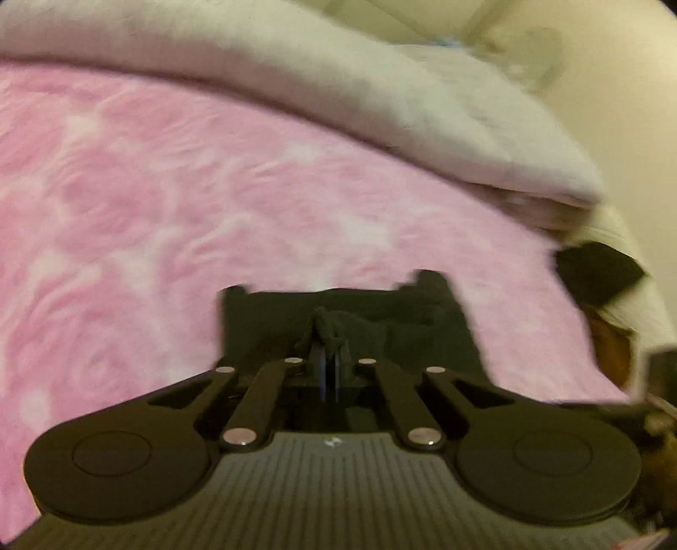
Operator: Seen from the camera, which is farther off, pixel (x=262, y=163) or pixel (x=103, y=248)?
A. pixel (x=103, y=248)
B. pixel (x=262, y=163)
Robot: B. pixel (x=262, y=163)
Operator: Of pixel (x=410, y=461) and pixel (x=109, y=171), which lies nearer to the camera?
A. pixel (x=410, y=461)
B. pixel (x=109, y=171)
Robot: A. pixel (x=410, y=461)
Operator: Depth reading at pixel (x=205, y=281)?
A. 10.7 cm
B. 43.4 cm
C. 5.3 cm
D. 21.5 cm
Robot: D. 21.5 cm
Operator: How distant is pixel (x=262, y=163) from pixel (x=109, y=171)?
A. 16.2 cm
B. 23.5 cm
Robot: A. 16.2 cm
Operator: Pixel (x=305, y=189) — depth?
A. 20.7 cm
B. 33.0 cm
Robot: B. 33.0 cm
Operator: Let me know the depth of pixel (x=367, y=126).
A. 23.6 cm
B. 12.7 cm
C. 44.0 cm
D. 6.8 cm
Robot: C. 44.0 cm
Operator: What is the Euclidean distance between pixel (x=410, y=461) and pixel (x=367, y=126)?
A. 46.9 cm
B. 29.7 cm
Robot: A. 46.9 cm
